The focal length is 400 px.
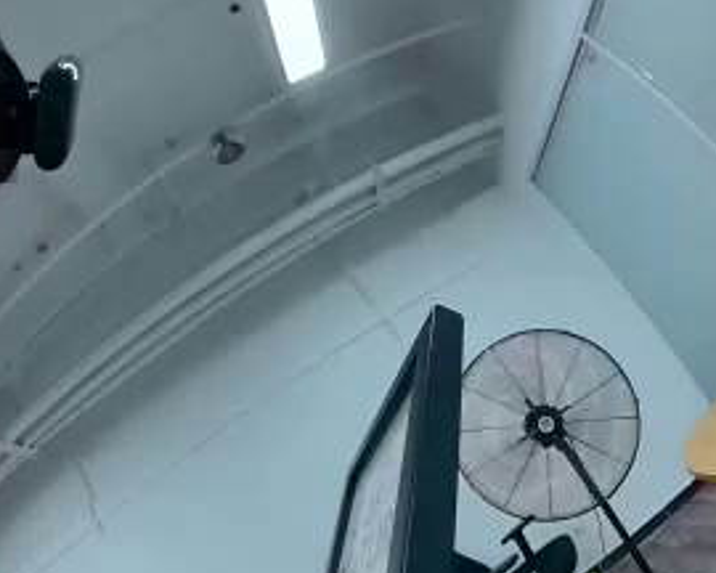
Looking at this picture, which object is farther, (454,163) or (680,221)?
(454,163)

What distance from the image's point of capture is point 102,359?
2.319 metres

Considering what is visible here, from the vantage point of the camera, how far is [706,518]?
60.21 inches

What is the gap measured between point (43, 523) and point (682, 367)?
4816mm

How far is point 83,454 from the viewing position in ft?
8.485

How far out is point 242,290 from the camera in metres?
2.607

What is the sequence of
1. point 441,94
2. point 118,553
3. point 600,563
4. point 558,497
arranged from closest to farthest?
point 558,497
point 600,563
point 118,553
point 441,94

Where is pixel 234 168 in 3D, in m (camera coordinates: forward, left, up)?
(2.737, 0.805, 0.798)

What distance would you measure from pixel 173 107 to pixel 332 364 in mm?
1887

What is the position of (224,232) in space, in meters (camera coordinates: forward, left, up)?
(2.938, 0.947, 0.411)

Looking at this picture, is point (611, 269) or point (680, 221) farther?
point (611, 269)

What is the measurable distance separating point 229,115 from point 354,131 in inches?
33.35

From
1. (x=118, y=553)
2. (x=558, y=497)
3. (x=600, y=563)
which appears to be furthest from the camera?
(x=118, y=553)

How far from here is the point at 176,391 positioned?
269.8 centimetres

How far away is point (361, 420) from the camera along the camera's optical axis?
240.4cm

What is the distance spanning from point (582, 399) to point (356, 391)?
1436 millimetres

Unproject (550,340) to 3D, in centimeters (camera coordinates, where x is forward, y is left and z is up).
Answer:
(151.2, -77.3, -18.7)

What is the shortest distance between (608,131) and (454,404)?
2.432 metres

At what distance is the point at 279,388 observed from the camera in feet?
8.499

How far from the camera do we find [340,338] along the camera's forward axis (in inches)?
106.42

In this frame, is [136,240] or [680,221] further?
[136,240]

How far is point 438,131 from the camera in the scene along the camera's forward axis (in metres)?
3.094

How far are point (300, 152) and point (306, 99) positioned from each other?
0.352 metres
